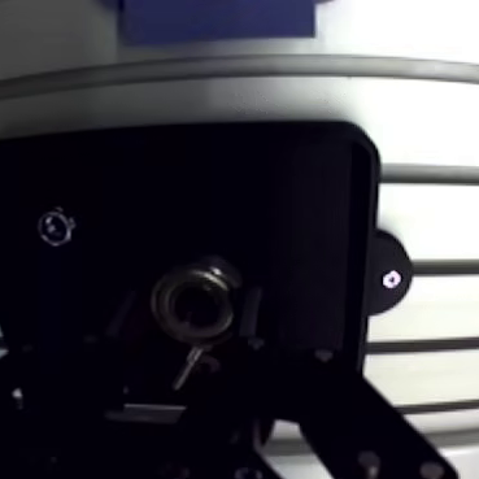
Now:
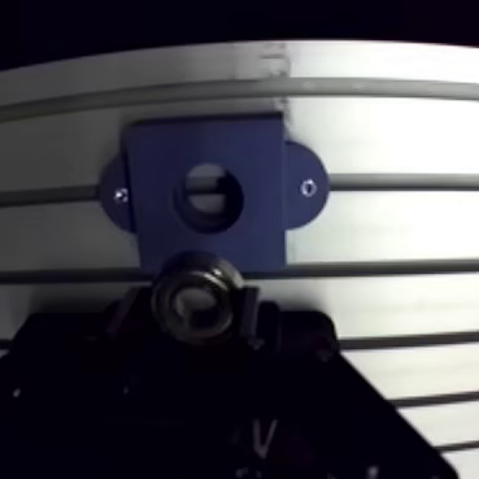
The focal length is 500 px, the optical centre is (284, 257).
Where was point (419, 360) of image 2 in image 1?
[476, 205]
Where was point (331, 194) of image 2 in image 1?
out of view
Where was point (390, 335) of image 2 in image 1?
[440, 164]
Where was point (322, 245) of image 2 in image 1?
[356, 33]
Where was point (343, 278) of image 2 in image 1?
[382, 79]
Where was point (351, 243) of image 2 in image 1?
[392, 32]
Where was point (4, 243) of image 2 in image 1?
out of view
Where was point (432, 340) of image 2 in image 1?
out of view
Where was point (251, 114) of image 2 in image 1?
out of view
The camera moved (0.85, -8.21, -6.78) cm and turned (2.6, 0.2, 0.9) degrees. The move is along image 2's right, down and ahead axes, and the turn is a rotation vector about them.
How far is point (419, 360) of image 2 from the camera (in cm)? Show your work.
In image 1: (476, 205)
Lens distortion: too large to triangulate
Depth ≈ 30.4 cm
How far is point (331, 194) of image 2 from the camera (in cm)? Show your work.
In image 1: out of view, so can't triangulate
Depth ≈ 25.9 cm
